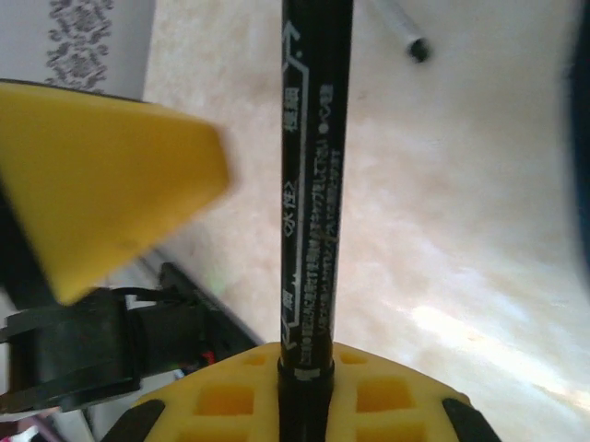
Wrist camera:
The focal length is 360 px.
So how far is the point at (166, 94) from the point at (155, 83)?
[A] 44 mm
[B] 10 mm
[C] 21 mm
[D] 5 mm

[A]

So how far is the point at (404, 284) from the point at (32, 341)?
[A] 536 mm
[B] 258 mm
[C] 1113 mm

[B]

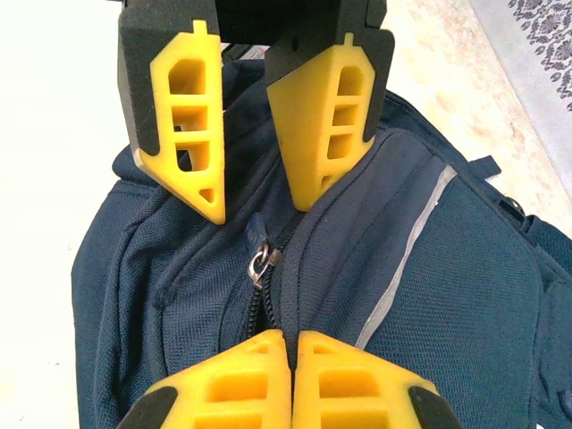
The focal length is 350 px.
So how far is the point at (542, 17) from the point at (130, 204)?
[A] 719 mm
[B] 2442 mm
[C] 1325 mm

[A]

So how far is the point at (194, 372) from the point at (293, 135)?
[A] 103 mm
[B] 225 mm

[A]

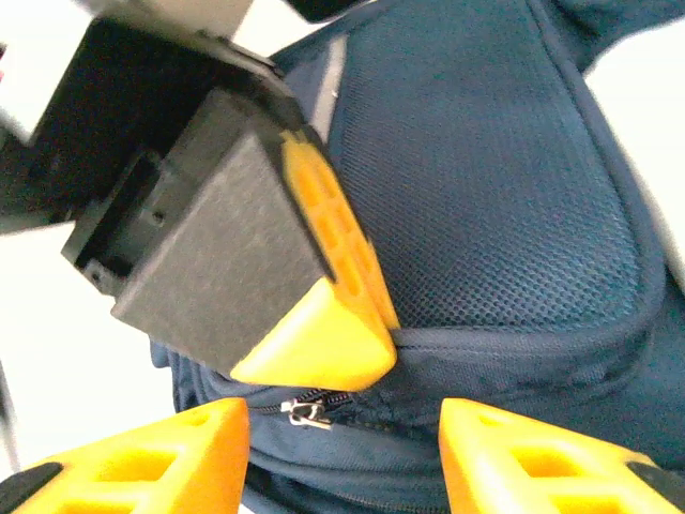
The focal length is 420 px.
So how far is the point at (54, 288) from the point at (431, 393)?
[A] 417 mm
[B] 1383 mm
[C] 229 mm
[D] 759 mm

[A]

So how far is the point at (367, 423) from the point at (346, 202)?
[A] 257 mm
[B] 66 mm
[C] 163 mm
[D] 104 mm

[B]

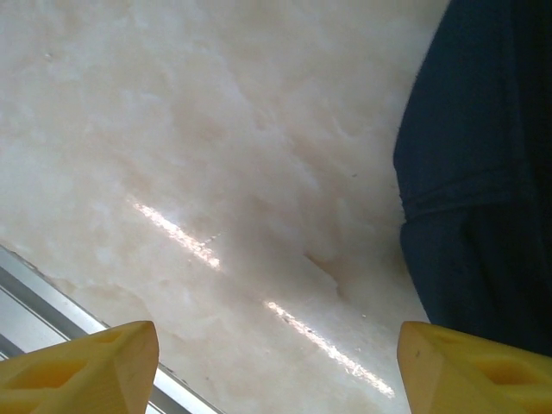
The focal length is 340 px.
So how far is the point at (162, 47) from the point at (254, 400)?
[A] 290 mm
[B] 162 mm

[B]

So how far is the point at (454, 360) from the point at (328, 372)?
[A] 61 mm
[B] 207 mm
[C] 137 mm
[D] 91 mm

[D]

